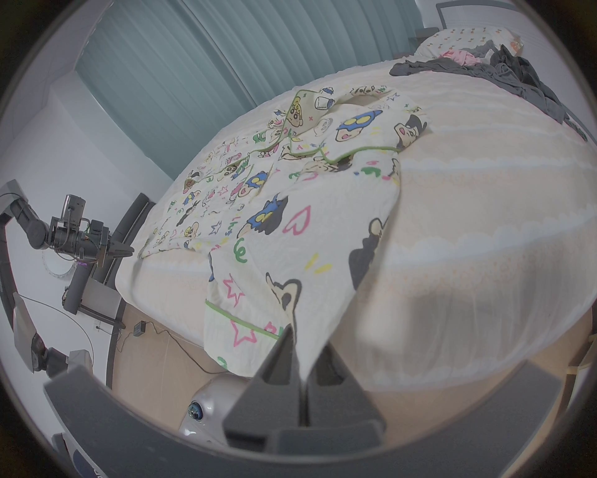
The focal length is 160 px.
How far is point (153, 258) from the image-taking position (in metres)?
0.274

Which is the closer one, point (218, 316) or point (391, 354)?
point (391, 354)

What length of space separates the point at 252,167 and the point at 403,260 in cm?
24.4

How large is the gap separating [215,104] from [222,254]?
1841 mm

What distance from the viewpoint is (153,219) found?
1.652 feet

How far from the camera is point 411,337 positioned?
0.062 metres

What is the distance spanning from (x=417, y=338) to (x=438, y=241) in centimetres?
5.7

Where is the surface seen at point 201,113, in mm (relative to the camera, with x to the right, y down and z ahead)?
(-990, -1295, 1230)

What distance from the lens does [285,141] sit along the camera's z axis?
234mm

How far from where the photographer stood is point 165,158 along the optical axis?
161.5 centimetres

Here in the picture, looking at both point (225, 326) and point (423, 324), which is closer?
point (423, 324)

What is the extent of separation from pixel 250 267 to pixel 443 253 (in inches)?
4.95

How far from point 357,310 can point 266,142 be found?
13.28 inches

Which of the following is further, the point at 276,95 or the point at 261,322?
the point at 276,95

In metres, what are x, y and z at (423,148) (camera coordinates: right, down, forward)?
(0.124, -0.089, 0.120)

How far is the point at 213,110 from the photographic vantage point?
48.02 inches

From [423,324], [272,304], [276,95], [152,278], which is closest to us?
[423,324]

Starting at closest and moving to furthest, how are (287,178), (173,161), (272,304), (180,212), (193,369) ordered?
1. (272,304)
2. (287,178)
3. (180,212)
4. (193,369)
5. (173,161)

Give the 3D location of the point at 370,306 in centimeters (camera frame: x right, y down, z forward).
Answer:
(3.9, 3.6, 7.8)

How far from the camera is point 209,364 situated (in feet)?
1.776

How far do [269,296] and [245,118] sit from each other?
44.69 inches

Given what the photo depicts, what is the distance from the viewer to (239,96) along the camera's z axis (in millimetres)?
1135

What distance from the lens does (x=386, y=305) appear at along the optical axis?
0.075 m
